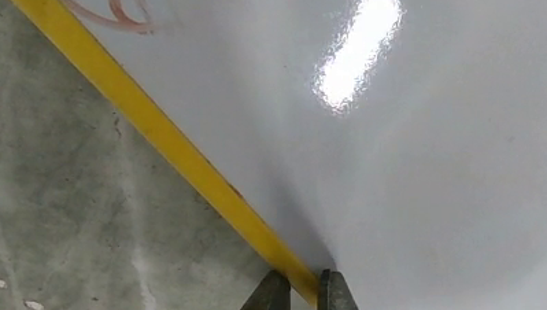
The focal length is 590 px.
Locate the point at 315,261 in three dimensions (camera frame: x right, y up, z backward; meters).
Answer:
(0.011, -0.026, -0.145)

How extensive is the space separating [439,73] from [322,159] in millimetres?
31

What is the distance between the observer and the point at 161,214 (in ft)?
0.441

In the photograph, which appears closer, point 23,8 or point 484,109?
point 23,8

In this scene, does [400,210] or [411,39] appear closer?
[411,39]

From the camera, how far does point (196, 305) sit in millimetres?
150

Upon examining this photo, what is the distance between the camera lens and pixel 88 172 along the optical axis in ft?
0.416

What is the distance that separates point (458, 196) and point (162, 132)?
0.071 meters

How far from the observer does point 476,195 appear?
141mm

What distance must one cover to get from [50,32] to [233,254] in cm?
6.4

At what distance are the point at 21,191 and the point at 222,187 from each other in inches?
1.62

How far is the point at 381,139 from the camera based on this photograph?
5.11 inches

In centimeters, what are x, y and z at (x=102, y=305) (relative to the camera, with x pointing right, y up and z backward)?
(-4.1, -3.7, -14.6)

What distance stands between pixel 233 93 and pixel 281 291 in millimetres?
42

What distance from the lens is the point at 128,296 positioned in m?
0.145

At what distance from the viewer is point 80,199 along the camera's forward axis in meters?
0.130

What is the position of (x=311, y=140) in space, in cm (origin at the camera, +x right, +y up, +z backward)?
(0.9, 0.3, -12.8)

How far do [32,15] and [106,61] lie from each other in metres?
0.014

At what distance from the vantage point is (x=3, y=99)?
0.117 meters

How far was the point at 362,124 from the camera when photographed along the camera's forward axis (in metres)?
0.127

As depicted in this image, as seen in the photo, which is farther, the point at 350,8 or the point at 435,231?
the point at 435,231
